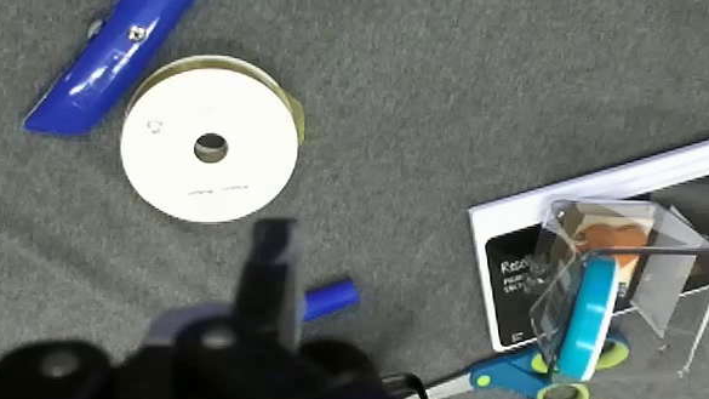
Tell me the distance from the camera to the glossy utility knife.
Roughly 19.3 inches from the viewpoint.
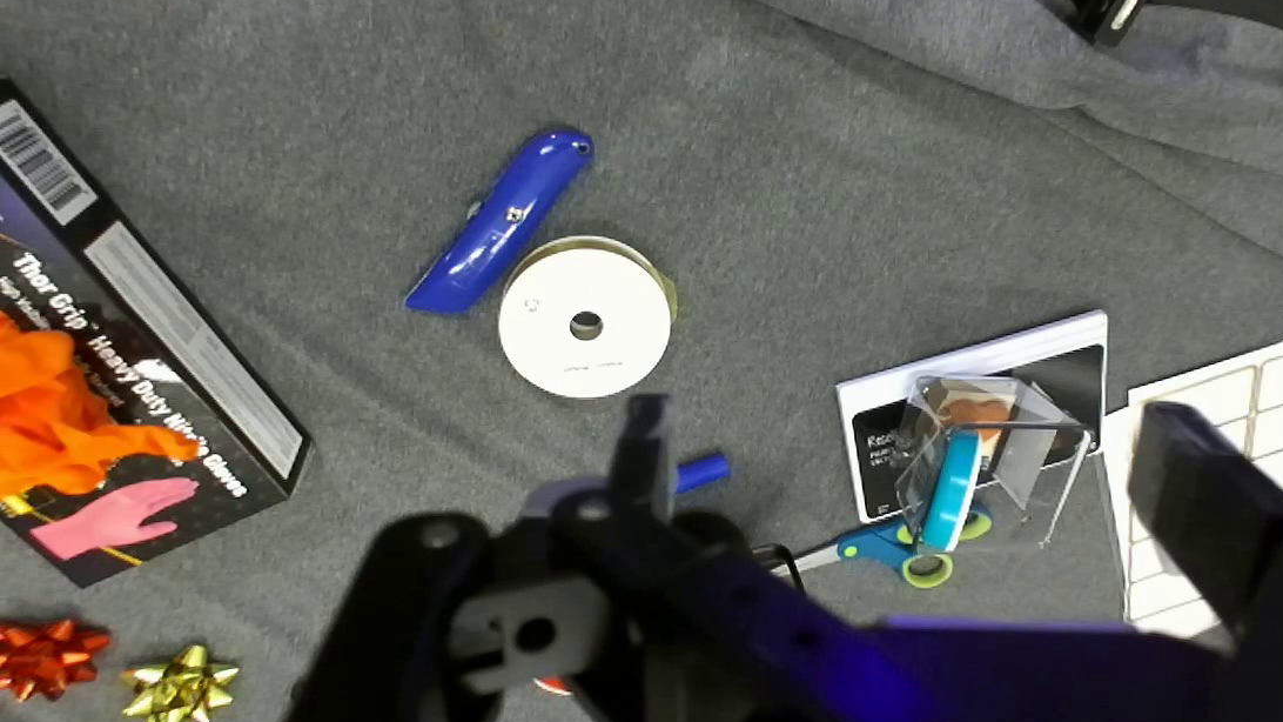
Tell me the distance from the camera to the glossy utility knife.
Roughly 19.3 inches from the viewpoint.
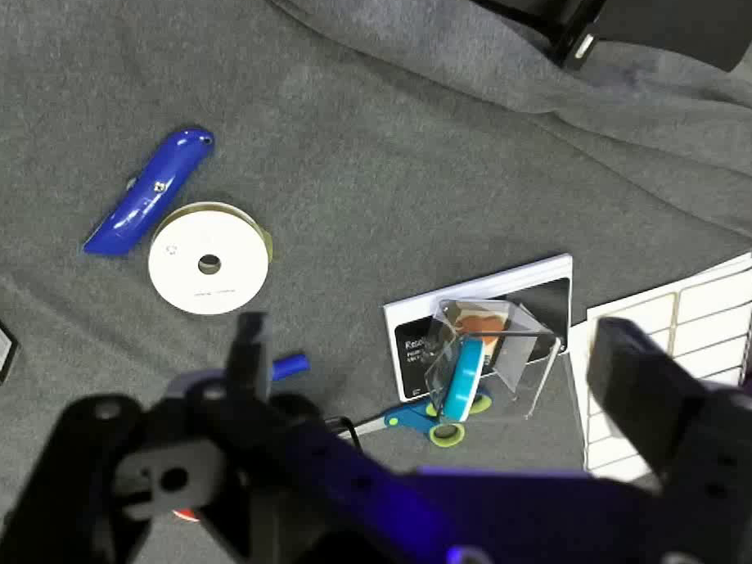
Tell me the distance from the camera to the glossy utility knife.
Roughly 18.7 inches from the viewpoint.
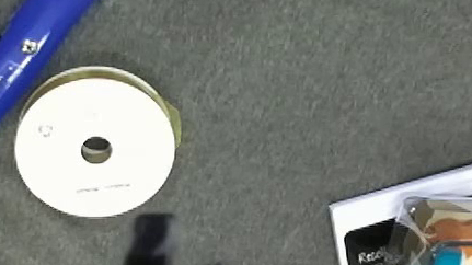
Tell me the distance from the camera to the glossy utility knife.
Roughly 18.8 inches from the viewpoint.
